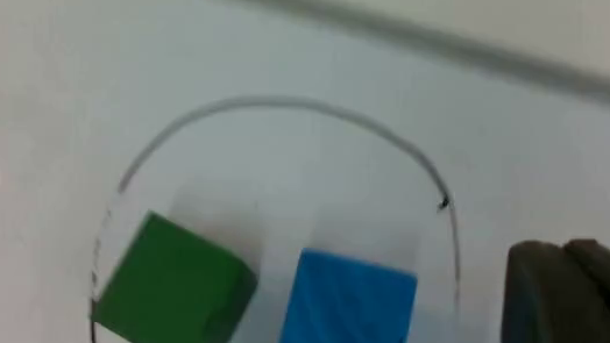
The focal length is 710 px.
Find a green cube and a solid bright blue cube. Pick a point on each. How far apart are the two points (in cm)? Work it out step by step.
Green cube: at (177, 294), depth ≈ 29.4 cm
Solid bright blue cube: at (350, 306), depth ≈ 28.4 cm
Gap across the image ≈ 7.1 cm
Depth gap = 29.4 - 28.4 = 1.0 cm
Total distance = sqrt(gap across the image^2 + depth gap^2) = sqrt(7.1^2 + 1.0^2) = 7.2 cm
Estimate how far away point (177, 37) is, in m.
0.397
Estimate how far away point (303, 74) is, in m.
0.382
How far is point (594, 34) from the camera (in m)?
0.379
